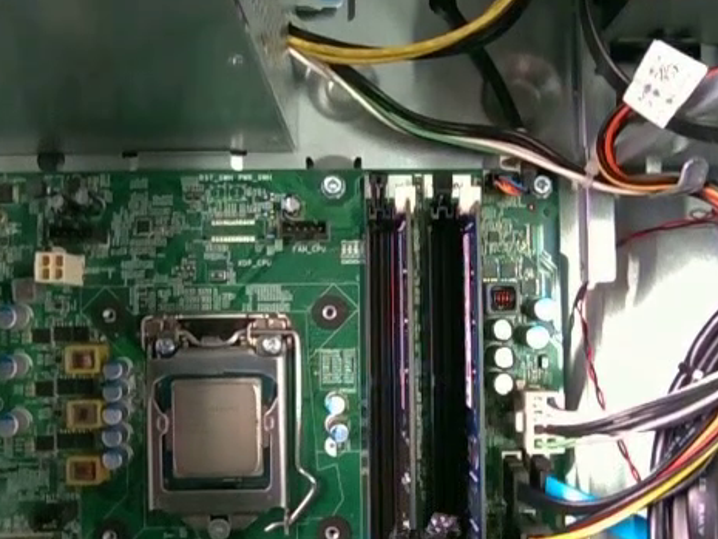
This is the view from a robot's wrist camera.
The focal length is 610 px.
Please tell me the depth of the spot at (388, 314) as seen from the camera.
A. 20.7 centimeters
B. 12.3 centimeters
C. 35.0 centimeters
A. 20.7 centimeters

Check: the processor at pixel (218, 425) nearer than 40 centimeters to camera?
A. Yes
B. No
A. Yes

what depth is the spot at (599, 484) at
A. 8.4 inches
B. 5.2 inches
A. 8.4 inches

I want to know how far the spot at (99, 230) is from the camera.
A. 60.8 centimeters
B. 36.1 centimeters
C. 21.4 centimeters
C. 21.4 centimeters

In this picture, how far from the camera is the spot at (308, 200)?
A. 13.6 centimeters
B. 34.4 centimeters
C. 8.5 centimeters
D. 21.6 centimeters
D. 21.6 centimeters

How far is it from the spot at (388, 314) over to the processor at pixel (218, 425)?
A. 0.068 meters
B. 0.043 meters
A. 0.068 meters

